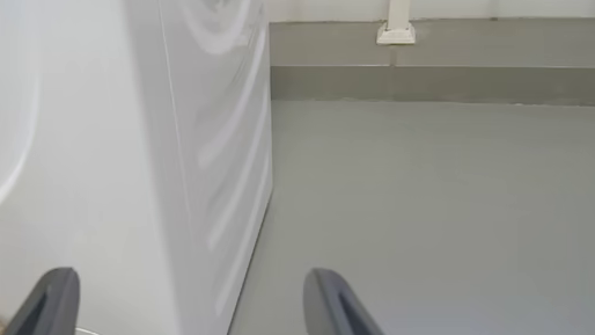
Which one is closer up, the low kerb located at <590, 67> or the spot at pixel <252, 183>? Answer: the spot at pixel <252, 183>
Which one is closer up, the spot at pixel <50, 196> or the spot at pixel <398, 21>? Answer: the spot at pixel <50, 196>
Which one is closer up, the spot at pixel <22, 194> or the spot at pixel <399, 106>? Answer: the spot at pixel <22, 194>
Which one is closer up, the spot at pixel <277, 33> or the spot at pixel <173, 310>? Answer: the spot at pixel <173, 310>
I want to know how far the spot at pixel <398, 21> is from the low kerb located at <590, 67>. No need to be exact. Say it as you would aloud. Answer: thirty-three centimetres
